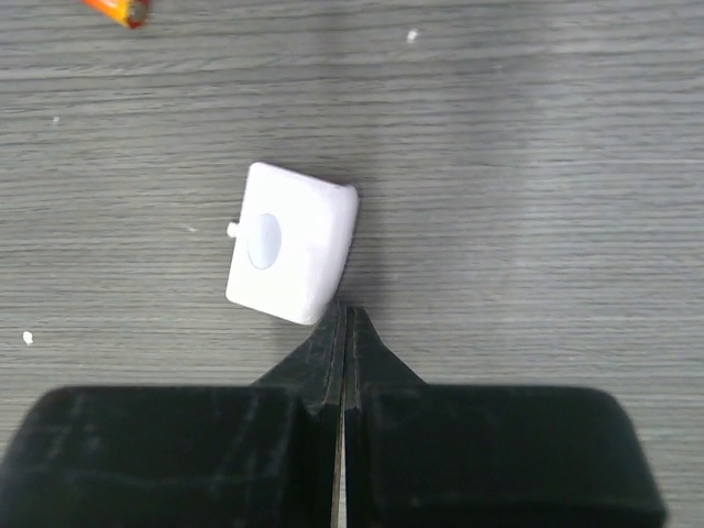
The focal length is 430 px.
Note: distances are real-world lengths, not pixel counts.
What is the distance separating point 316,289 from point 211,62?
7.5 cm

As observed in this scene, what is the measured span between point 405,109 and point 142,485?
0.12 m

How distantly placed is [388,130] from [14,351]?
6.38 inches

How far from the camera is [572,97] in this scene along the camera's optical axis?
0.406ft

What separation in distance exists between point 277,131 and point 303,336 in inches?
2.76

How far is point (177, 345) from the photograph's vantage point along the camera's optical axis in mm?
158

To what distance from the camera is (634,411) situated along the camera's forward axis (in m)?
0.16

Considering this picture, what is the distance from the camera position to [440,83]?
12.4 centimetres

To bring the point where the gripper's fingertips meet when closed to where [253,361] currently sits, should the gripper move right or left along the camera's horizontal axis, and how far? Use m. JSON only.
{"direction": "left", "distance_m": 0.034}

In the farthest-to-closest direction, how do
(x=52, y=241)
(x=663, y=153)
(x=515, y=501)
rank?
(x=52, y=241) > (x=663, y=153) > (x=515, y=501)

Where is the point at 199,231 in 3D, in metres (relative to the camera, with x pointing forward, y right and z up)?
(0.143, -0.051, 0.011)

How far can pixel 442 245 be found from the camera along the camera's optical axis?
0.14 metres

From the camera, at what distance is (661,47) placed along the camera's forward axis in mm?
118

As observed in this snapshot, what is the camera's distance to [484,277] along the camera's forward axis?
14.3 cm

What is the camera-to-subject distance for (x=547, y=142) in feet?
0.42

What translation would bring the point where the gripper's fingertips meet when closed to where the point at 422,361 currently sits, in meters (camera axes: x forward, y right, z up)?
(0.005, 0.028, -0.017)

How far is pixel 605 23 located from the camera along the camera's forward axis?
0.12 m

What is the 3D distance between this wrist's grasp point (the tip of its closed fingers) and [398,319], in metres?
0.02

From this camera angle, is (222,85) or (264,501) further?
(222,85)

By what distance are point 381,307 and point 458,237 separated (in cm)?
3.5

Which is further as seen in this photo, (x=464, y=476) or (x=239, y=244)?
(x=239, y=244)

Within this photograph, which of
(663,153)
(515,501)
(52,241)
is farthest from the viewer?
(52,241)

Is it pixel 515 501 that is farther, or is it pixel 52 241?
pixel 52 241

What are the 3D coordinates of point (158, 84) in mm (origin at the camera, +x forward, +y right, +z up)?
(129, -59, 54)

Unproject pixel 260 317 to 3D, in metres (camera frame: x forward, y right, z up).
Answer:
(0.153, -0.033, -0.019)

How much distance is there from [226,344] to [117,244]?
0.167 feet

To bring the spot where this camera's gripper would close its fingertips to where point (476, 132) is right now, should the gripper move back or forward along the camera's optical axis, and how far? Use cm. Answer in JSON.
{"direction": "back", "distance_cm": 2.1}
